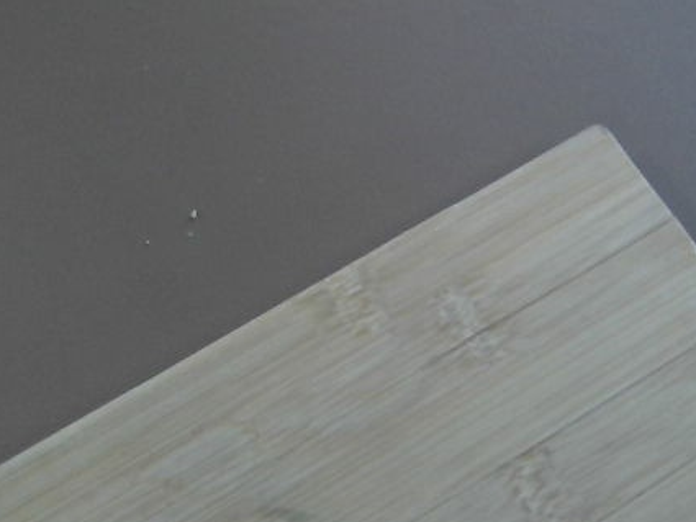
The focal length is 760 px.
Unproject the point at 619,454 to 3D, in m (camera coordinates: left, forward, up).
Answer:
(-0.066, 0.181, -0.047)

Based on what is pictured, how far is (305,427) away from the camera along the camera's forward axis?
188 millimetres

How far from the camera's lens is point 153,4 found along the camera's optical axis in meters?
0.248

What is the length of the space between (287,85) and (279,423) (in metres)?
0.105

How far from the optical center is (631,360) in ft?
0.617

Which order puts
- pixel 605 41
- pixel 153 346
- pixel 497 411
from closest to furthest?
pixel 497 411 < pixel 153 346 < pixel 605 41

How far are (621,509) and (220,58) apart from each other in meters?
0.173

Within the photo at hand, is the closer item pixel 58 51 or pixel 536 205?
pixel 536 205

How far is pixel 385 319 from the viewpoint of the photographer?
0.643 feet

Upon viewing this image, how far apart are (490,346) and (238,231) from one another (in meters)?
0.080

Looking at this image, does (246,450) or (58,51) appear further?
(58,51)

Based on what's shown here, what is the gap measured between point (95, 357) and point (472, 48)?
5.67 inches

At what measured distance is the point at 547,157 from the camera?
208mm

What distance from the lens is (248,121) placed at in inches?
9.18

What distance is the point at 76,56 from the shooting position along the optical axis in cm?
24.3

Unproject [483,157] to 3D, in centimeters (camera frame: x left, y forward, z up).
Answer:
(-4.0, 22.5, 3.0)

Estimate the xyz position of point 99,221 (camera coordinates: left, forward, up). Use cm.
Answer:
(7.2, 22.5, 1.1)

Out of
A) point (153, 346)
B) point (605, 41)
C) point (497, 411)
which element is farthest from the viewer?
point (605, 41)

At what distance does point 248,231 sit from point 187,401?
0.178ft

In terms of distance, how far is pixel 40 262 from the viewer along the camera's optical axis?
8.76 inches

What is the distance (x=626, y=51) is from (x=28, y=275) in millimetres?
189

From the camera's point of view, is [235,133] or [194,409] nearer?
[194,409]

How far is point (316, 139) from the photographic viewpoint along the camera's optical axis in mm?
230
